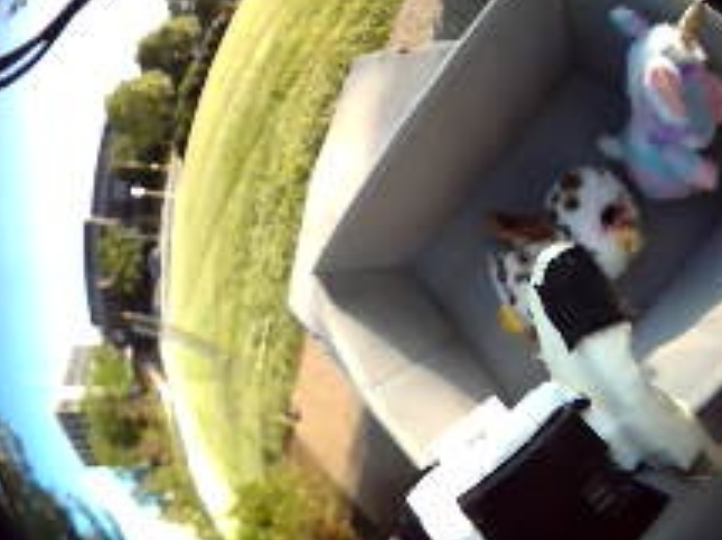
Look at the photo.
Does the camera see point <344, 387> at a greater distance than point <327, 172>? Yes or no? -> Yes
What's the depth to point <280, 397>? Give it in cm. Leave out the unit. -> 193.4
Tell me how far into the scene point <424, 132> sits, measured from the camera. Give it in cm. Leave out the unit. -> 16.5
